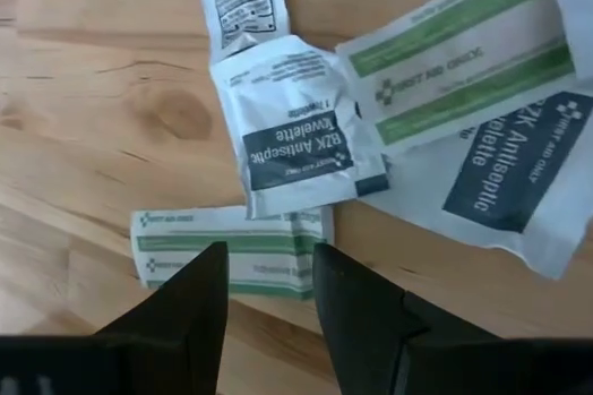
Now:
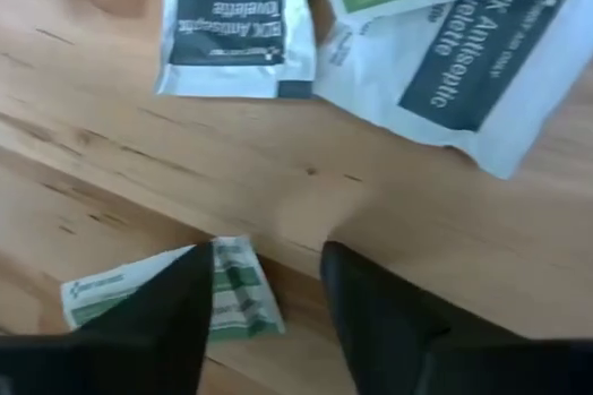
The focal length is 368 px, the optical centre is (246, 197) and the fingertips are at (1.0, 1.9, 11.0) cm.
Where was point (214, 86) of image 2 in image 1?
[297, 200]
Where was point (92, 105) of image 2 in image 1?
[174, 211]
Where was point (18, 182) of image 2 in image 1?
[113, 274]
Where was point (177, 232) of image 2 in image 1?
[254, 318]
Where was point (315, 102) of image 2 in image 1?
[368, 208]
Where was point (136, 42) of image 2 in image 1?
[206, 159]
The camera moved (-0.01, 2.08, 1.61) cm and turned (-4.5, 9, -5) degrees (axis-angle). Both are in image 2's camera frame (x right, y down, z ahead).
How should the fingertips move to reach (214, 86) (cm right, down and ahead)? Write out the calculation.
Same point in image 1: (297, 200)
Lens distortion: small
With the camera's turn undone = (297, 200) rotated by (4.5, -9, 5) degrees = (240, 173)
Disparity in y = 173 - 86 = 87 px
Pixels from centre = 173 - 197 = -24 px
Depth = (focal length · move down - pixels from centre · move ahead) / disparity = (368 · 2.08 - (-24) · 1.61) / 87 = (765.44 - (-38.64)) / 87 = 804.08 / 87 = 9.2 cm
Right of the camera = (x - centre x) · depth / focal length = (214 - 246) · 9.2 / 368 = -0.8 cm
Down from the camera = (y - centre y) · depth / focal length = (86 - 197) · 9.2 / 368 = -2.8 cm
From the fingertips = (right, down, depth) - fingertips = (-0.8, -2.8, 9.2) - (1.0, 1.9, 11.0) = (-1.8, -4.7, -1.8) cm
Between the fingers? no
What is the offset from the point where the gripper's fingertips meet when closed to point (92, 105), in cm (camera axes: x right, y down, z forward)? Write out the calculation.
Same point in image 1: (174, 211)
Lens distortion: small
With the camera's turn undone = (174, 211) rotated by (4.5, -9, 5) degrees = (112, 173)
Disparity in y = 173 - 105 = 68 px
Pixels from centre = 173 - 197 = -24 px
Depth = (focal length · move down - pixels from centre · move ahead) / disparity = (368 · 2.08 - (-24) · 1.61) / 68 = (765.44 - (-38.64)) / 68 = 804.08 / 68 = 11.8 cm
Right of the camera = (x - centre x) · depth / focal length = (92 - 246) · 11.8 / 368 = -4.9 cm
Down from the camera = (y - centre y) · depth / focal length = (105 - 197) · 11.8 / 368 = -3.0 cm
From the fingertips = (right, down, depth) - fingertips = (-4.9, -3.0, 11.8) - (1.0, 1.9, 11.0) = (-5.9, -4.9, 0.8) cm
Between the fingers? no
